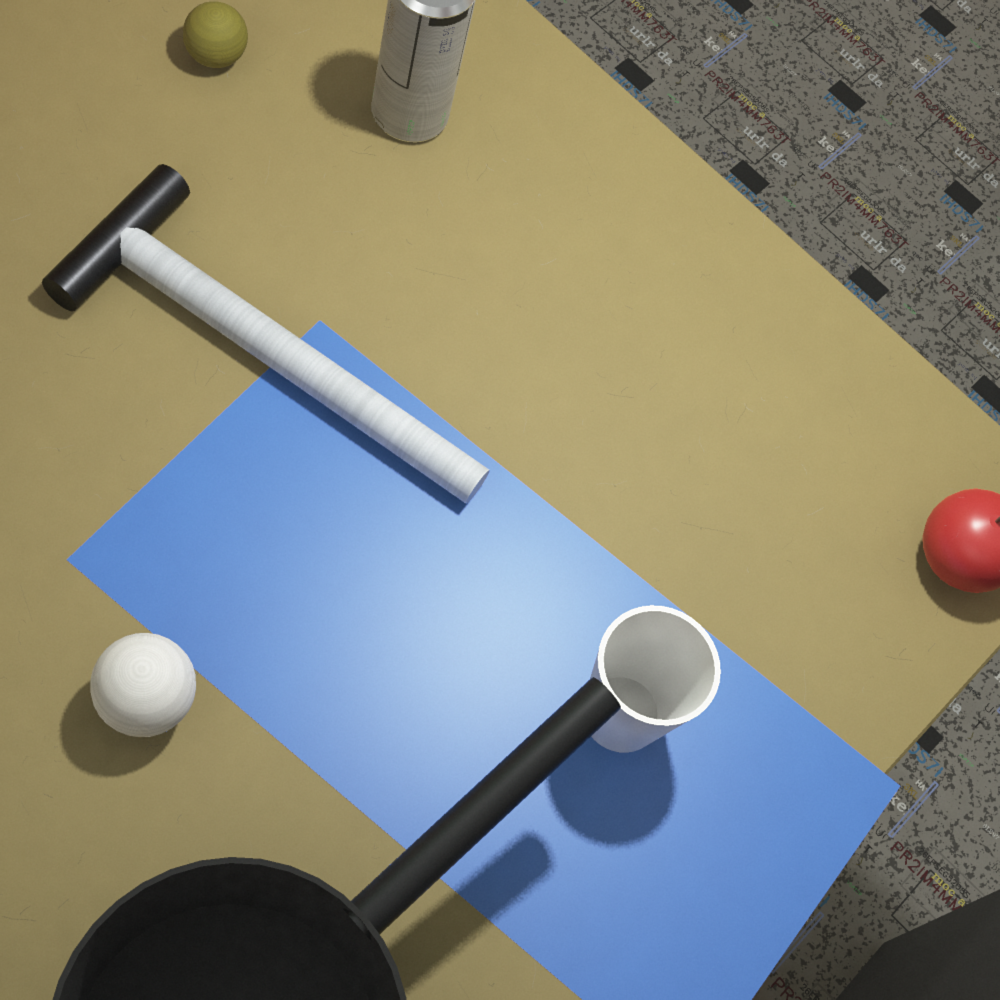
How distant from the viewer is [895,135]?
7.403 ft

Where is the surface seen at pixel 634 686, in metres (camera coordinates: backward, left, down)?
(-0.993, -0.080, 0.110)

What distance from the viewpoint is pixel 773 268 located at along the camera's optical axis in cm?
113.9

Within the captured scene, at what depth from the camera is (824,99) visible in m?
2.262

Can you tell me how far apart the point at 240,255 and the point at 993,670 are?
1201 mm

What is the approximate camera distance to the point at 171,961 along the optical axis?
88.6cm

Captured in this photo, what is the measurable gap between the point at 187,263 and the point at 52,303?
87 mm

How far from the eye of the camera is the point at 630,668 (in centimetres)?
98.4

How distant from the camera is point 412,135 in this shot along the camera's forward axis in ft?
3.675

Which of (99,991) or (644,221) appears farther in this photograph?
(644,221)

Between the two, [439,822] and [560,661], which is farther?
[560,661]

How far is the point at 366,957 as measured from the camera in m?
0.857

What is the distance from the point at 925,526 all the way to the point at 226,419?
0.437 m

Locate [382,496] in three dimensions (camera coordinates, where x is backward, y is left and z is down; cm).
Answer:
(-102.1, 7.1, -0.2)

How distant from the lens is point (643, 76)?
2.226m

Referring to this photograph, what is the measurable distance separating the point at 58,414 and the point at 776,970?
1086 millimetres

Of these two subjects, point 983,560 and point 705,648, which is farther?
point 983,560
